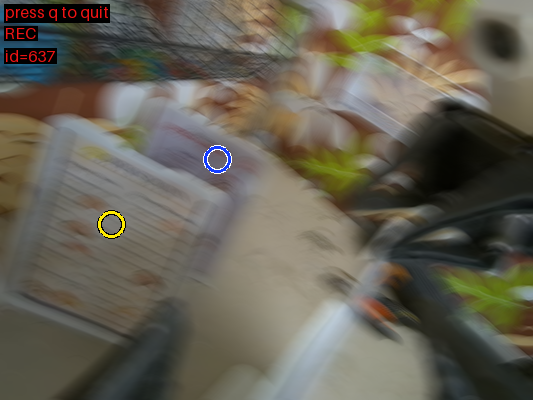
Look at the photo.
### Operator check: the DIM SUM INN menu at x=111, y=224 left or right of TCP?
Left.

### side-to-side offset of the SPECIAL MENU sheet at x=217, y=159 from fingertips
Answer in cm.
12.2 cm left.

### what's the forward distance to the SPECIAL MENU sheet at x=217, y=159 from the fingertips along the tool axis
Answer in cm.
26.5 cm.

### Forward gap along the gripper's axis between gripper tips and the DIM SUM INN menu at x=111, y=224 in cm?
15.2 cm.

